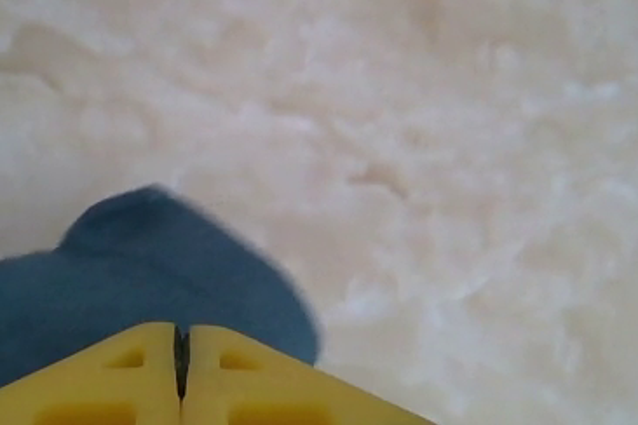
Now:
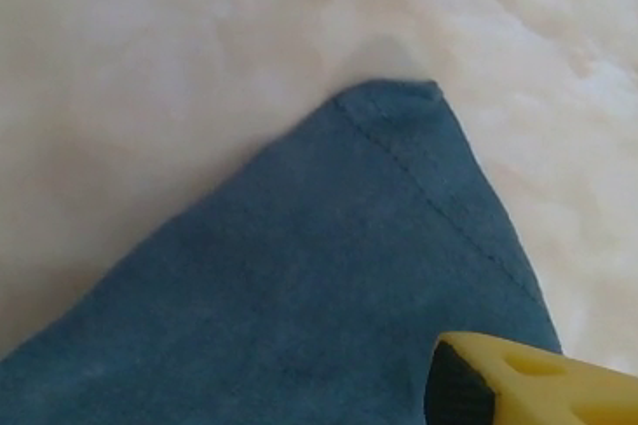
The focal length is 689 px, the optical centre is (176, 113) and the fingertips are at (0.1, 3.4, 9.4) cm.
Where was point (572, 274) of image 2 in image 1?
[254, 216]
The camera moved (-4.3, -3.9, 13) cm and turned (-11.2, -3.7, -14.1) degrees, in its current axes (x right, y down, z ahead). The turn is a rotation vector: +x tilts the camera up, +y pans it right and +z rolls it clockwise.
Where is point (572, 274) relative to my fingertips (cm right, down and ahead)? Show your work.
In image 1: (254, 216)
Lens distortion: small
With the camera's turn undone = (254, 216) rotated by (11.2, 3.7, 14.1) degrees = (287, 103)
Shift in x = 287 - 572 = -285 px
Pixels from centre = 287 - 176 = 111 px
Depth = (focal length * move right - pixels from centre * move ahead) / shift = (689 * (-4.3) - 111 * 13) / (-285) = (-2962.7 - 1443) / (-285) = -4405.7 / (-285) = 15.5 cm
Right of the camera = (x - centre x) * depth / focal length = (572 - 176) * 15.5 / 689 = 8.9 cm
Down from the camera = (y - centre y) * depth / focal length = (274 - 113) * 15.5 / 689 = 3.6 cm
From the fingertips = (right, down, depth) - fingertips = (8.9, 3.6, 15.5) - (0.1, 3.4, 9.4) = (8.8, 0.2, 6.1) cm
If I closed now, would that point be between the fingertips? no
